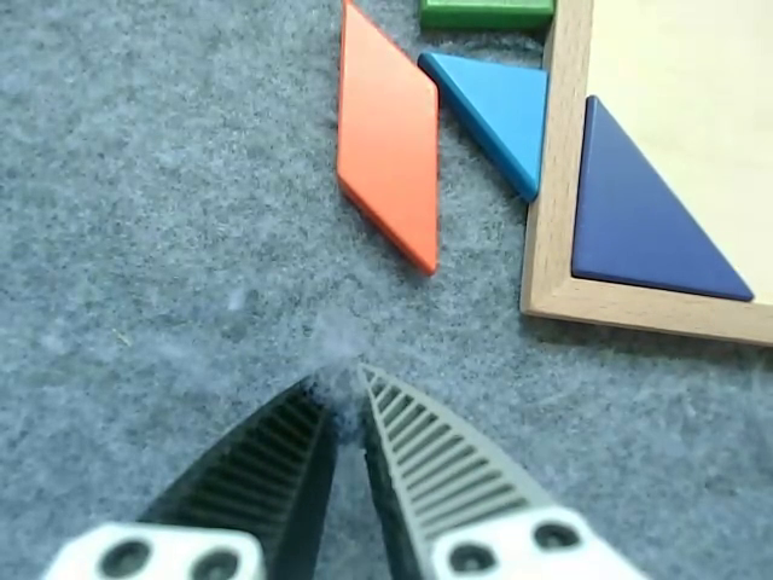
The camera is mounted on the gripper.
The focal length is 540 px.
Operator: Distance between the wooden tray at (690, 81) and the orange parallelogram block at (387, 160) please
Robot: roughly 9 centimeters
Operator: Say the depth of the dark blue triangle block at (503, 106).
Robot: roughly 14 centimeters
